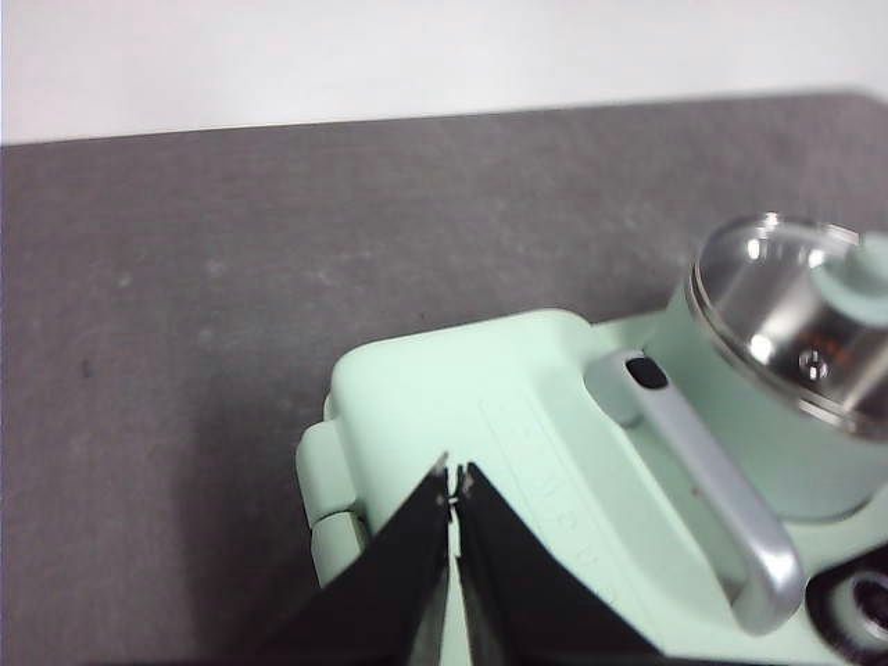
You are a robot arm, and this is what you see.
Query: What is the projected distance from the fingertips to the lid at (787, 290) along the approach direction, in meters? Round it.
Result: 0.24 m
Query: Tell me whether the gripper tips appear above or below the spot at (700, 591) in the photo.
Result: above
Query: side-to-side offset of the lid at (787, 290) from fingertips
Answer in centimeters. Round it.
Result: right by 19 cm
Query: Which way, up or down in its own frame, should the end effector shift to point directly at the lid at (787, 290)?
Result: down
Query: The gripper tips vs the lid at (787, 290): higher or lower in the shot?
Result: lower
